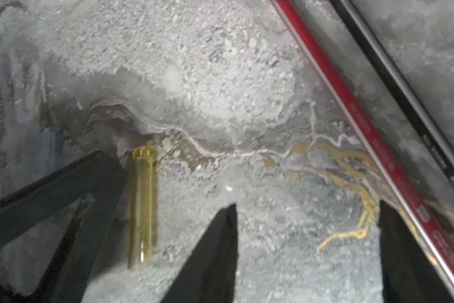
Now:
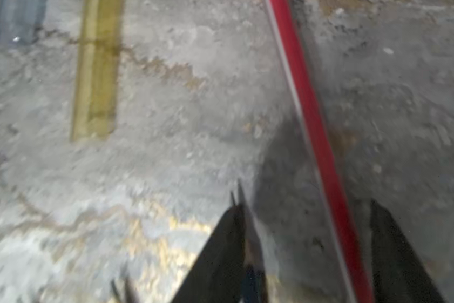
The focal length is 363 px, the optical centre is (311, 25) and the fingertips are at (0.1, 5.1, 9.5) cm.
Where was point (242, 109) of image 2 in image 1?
[161, 244]
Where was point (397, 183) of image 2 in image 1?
[250, 282]
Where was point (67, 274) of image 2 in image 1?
out of view
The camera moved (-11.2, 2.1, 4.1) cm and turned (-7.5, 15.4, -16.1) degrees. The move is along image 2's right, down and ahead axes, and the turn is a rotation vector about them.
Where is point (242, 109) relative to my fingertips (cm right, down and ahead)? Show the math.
In image 1: (161, 244)
Lens distortion: small
Without the rotation = (161, 244) rotated by (7.5, -15.4, 16.1) degrees = (-14, 149)
Parallax in x = -14 - 242 = -256 px
Pixels from centre = -14 - 311 = -325 px
Depth = (focal length * move right - pixels from centre * move ahead) / parallax = (363 * (-11.2) - (-325) * 4.1) / (-256) = (-4065.6 - (-1332.5)) / (-256) = -2733.1 / (-256) = 10.7 cm
Right of the camera: about -2.0 cm
Down from the camera: about 2.3 cm
Offset = (right, down, depth) - fingertips = (-2.0, 2.3, 10.7) - (0.1, 5.1, 9.5) = (-2.1, -2.8, 1.2) cm
Between the fingers? no
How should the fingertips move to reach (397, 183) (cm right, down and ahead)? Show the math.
In image 1: (250, 282)
Lens distortion: small
Without the rotation = (250, 282) rotated by (7.5, -15.4, 16.1) degrees = (85, 199)
Parallax in x = 85 - 397 = -312 px
Pixels from centre = 85 - 311 = -226 px
Depth = (focal length * move right - pixels from centre * move ahead) / parallax = (363 * (-11.2) - (-226) * 4.1) / (-312) = (-4065.6 - (-926.6)) / (-312) = -3139 / (-312) = 10.1 cm
Right of the camera: about 2.4 cm
Down from the camera: about 4.1 cm
Offset = (right, down, depth) - fingertips = (2.4, 4.1, 10.1) - (0.1, 5.1, 9.5) = (2.3, -1.0, 0.6) cm
Between the fingers? maybe
